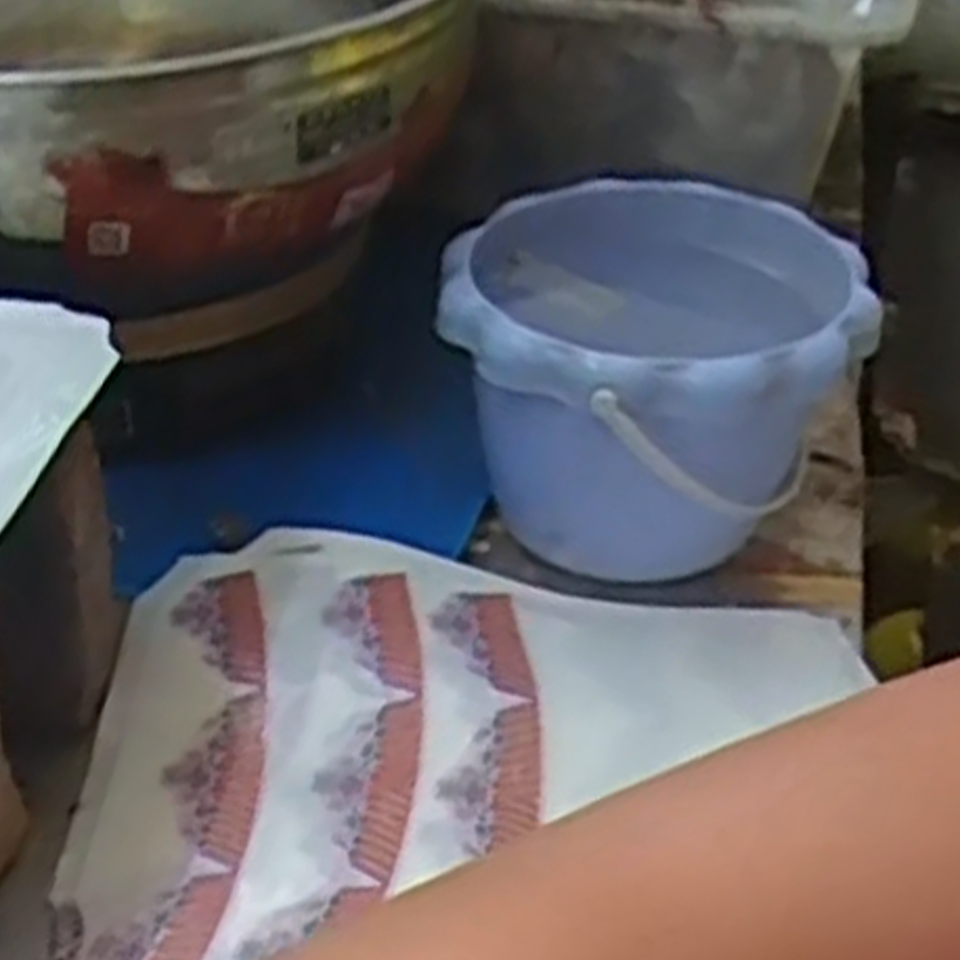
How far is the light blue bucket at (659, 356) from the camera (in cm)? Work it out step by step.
Opposite edges: (436, 334), (880, 334)
Real size ~ 17.5 cm
Apparent size = 880 - 436 = 444 px
Focal length ~ 1570 px
Depth = focal length * real size / apparent size = 1570 * 17.5 / 444 = 61.9 cm
